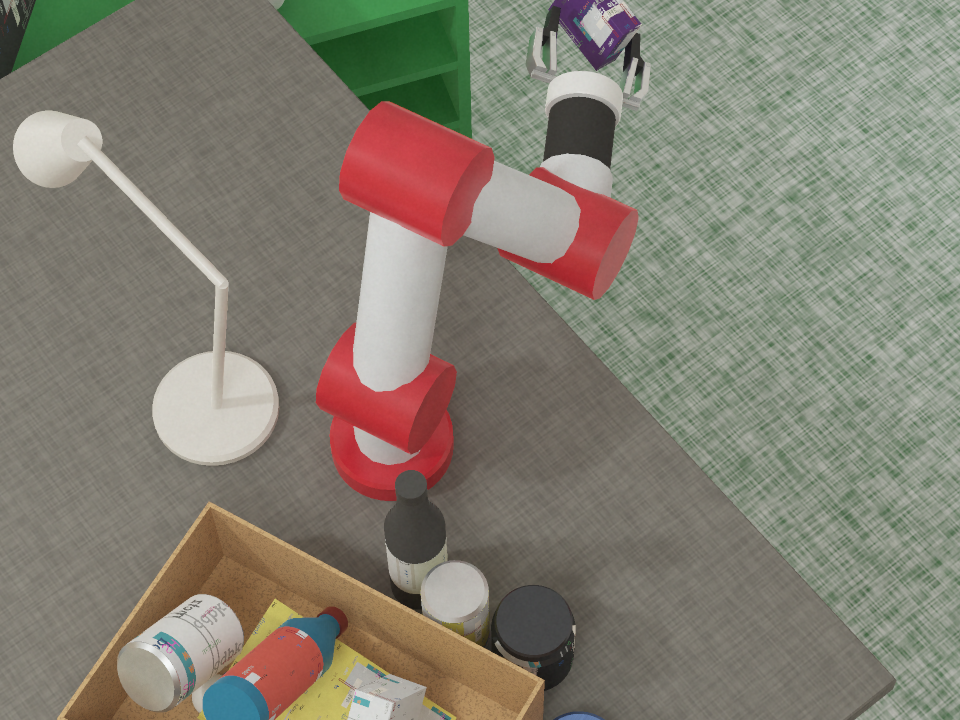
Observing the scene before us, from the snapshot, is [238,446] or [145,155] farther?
[145,155]

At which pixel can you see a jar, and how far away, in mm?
[535,632], 2092 mm

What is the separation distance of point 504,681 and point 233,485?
385 mm

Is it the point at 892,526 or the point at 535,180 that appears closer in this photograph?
the point at 535,180

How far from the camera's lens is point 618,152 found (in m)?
3.469

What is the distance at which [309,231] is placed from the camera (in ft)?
7.981

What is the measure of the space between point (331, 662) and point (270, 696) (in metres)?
0.110

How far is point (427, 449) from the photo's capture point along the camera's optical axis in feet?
7.405

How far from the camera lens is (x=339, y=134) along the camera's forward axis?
2.497 meters

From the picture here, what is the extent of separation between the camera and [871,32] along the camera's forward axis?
3.581m

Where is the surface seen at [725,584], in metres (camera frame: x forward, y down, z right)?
(2.216, 0.231, 0.252)

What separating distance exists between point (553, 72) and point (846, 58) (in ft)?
4.734

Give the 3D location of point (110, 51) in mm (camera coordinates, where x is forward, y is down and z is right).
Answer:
(2560, -366, -439)

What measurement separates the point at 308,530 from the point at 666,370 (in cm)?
113.2

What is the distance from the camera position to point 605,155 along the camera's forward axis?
2.182 meters

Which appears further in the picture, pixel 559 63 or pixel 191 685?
pixel 559 63

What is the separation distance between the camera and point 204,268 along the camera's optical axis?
6.590 ft

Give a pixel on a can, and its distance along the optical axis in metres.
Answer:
[458, 600], 2.079 metres

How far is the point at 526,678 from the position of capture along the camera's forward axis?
2.049 metres
